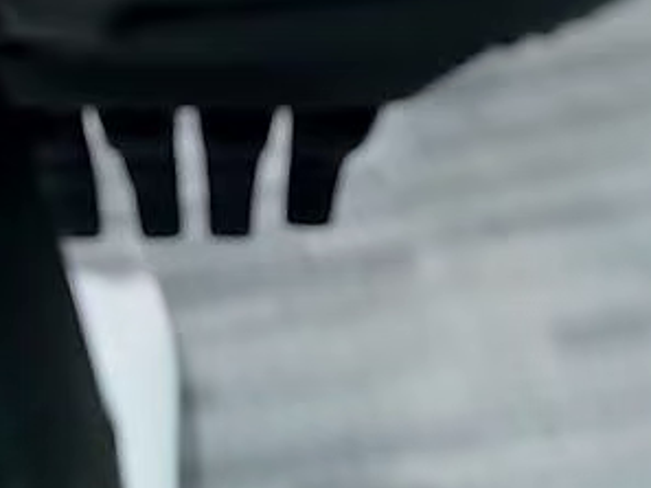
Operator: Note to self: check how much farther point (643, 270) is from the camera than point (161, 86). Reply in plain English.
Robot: Point (643, 270) sits deeper in the scene than point (161, 86), by 64.5 centimetres.
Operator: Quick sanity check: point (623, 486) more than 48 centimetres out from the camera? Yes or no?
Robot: yes
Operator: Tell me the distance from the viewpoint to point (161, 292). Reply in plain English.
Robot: Point (161, 292) is at a depth of 69.5 centimetres.
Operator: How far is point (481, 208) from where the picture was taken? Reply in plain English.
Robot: Seen from the camera, point (481, 208) lies at a depth of 74.4 centimetres.
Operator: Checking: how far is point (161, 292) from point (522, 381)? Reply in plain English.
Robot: Between point (161, 292) and point (522, 381), the distance is 36.9 centimetres.
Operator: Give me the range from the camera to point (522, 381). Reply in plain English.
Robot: Point (522, 381) lies at roughly 66.2 centimetres from the camera.
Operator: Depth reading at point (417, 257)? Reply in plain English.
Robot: Along the camera's viewing axis, point (417, 257) is 71.8 centimetres out.
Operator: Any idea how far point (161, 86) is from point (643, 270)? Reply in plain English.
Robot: The distance of point (161, 86) from point (643, 270) is about 72.4 centimetres.
